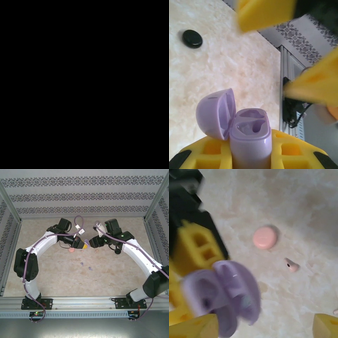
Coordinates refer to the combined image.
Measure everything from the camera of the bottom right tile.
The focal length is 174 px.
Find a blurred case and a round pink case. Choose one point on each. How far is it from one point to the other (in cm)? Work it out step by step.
Blurred case: at (222, 294), depth ≈ 11.3 cm
Round pink case: at (264, 237), depth ≈ 34.6 cm
Difference across the image ≈ 6.9 cm
Depth difference = 34.6 - 11.3 = 23.3 cm
Straight-line distance = √(difference across the image² + depth difference²) = √(6.9² + 23.3²) = 24.3 cm
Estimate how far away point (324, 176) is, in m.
0.376
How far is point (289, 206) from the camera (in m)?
0.376
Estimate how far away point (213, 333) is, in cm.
8.8
